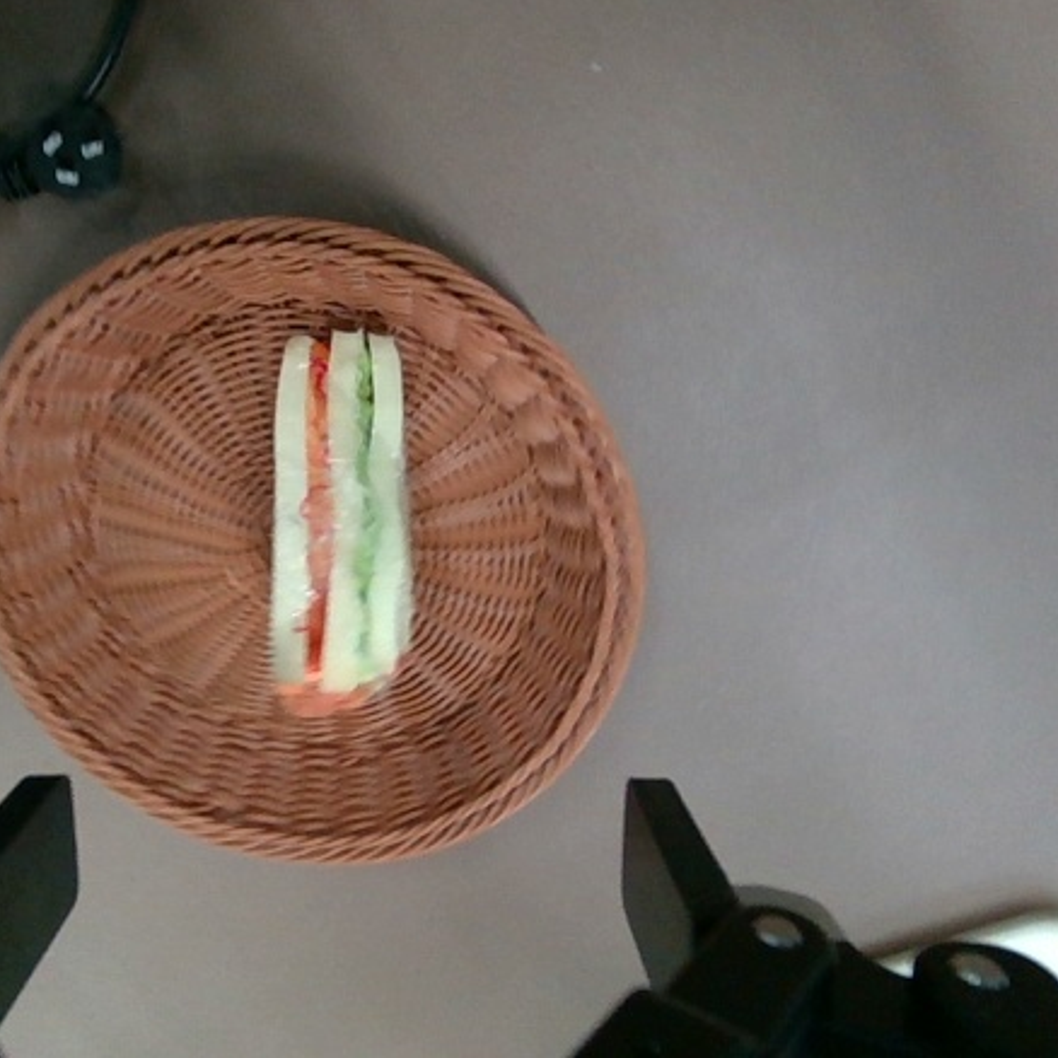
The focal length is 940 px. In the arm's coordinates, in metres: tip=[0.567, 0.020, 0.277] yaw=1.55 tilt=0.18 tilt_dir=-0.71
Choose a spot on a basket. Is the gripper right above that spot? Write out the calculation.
Basket: pixel (179, 539)
Where the gripper would land: (463, 433)
Gap right in the picture ~ -0.134 m
Gap up in the picture ~ -0.055 m
Picture right, in the arm's axes = (cos(yaw), sin(yaw)) = (cos(1.55), sin(1.55)) = (0.021, 1.000)
Picture up, in the arm's axes = (-sin(yaw), cos(yaw)) = (-1.000, 0.021)
Move = gap right * picture right + gap up * picture up = -0.134 * (0.021, 1.000) + (-0.055) * (-1.000, 0.021) = (0.052, -0.135) m
Target = tip + move = (0.567, 0.020) + (0.052, -0.135) = (0.619, -0.115) m
Length of the move = sqrt(0.052**2 + (-0.135)**2) = 0.145 m
Lined up (within 0.02 m)? 0.145 >= 0.02, so no
